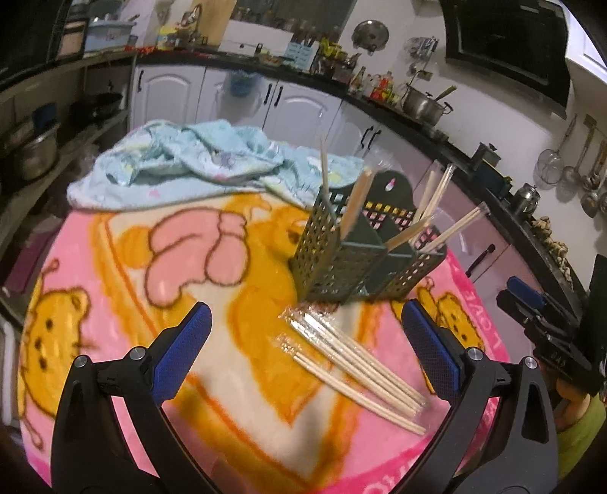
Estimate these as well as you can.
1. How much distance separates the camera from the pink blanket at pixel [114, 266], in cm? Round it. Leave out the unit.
21
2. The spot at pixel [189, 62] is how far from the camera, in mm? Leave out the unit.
853
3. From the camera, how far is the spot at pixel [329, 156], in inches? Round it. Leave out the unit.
26
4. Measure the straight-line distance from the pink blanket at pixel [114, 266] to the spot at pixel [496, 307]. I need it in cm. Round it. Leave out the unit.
79
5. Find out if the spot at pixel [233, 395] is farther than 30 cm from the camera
no
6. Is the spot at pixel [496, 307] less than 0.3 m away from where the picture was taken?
no
